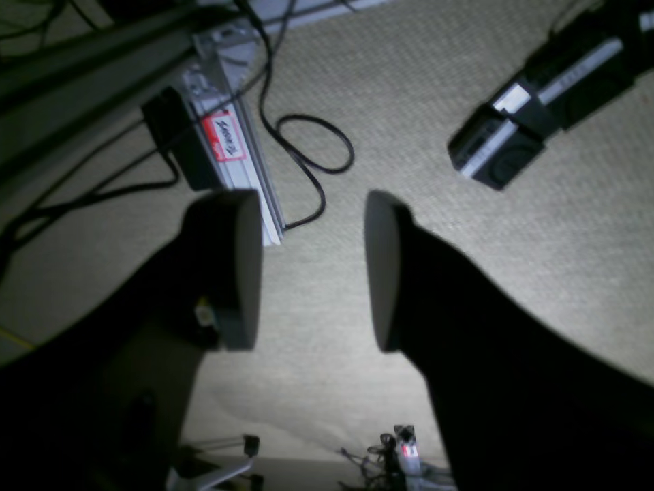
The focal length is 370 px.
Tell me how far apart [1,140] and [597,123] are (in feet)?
2.447

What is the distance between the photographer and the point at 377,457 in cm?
149.7

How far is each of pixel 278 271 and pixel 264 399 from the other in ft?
2.024

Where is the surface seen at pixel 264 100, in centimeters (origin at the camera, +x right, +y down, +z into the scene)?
(-10.5, -24.2, 62.1)

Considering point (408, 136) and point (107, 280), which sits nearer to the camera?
point (408, 136)

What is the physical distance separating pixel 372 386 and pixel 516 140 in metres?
0.842

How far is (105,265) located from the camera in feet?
3.157

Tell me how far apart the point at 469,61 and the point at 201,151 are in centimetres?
44.2

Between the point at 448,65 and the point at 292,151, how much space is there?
286 mm

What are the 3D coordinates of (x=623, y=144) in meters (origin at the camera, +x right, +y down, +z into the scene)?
(0.478, -0.163, 0.618)

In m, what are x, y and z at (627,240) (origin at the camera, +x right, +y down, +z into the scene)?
(0.574, -0.010, 0.732)

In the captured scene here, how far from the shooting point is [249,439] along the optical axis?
148.0 centimetres

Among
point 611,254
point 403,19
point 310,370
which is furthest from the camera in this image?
point 310,370

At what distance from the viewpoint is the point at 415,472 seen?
1.519 meters

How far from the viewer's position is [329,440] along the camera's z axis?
143.6 cm

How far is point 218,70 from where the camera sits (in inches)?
20.58

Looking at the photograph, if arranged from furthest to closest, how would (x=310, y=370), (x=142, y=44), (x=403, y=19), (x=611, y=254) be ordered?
(x=310, y=370)
(x=611, y=254)
(x=403, y=19)
(x=142, y=44)

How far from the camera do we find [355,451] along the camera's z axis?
1.481m

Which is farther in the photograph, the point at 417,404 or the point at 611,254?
the point at 417,404

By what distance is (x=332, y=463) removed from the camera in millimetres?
1564

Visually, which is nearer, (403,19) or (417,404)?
(403,19)

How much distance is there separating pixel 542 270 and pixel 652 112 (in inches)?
13.16

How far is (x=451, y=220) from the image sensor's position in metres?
0.738
